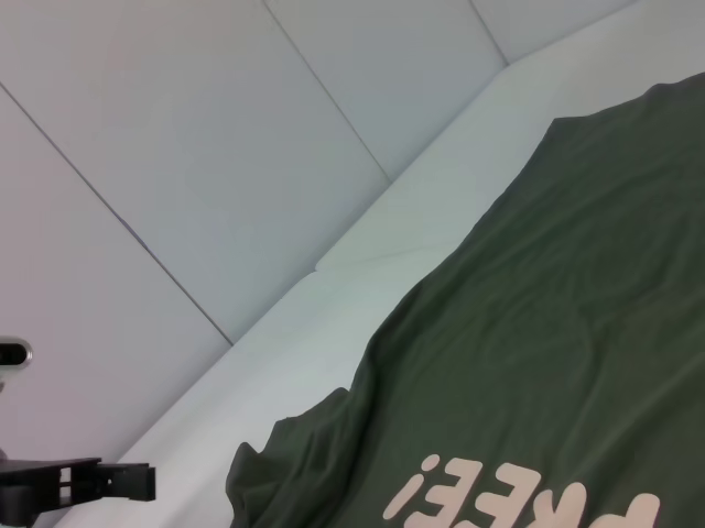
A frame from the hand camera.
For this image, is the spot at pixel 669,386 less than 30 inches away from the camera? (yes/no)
Yes.
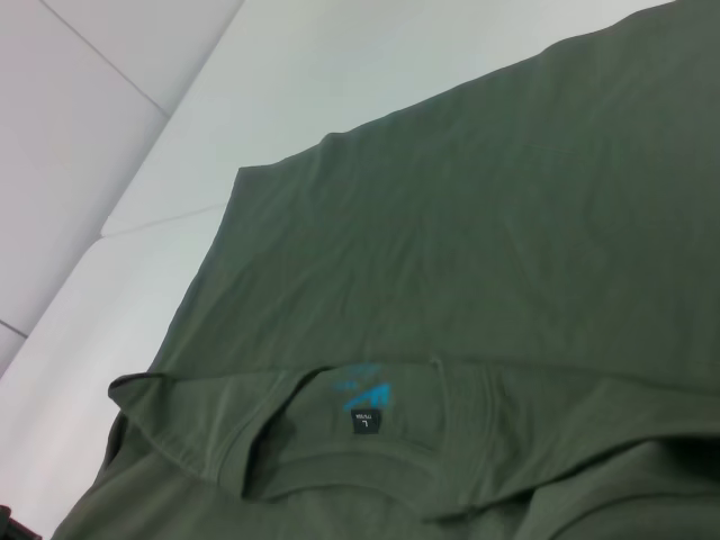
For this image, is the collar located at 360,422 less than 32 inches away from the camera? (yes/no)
Yes.
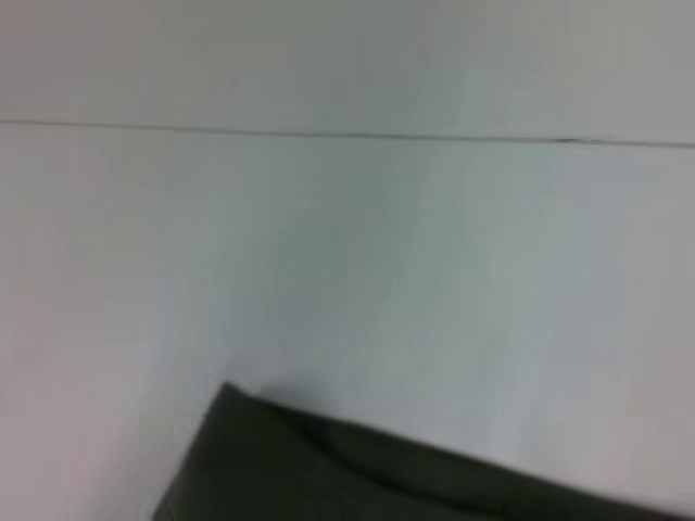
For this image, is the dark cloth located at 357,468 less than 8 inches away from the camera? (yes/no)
No.
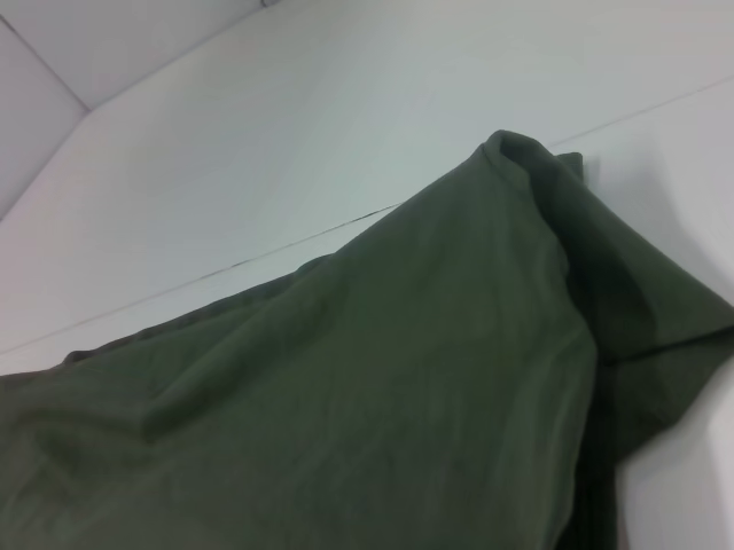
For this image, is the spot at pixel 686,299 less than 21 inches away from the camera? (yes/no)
Yes.
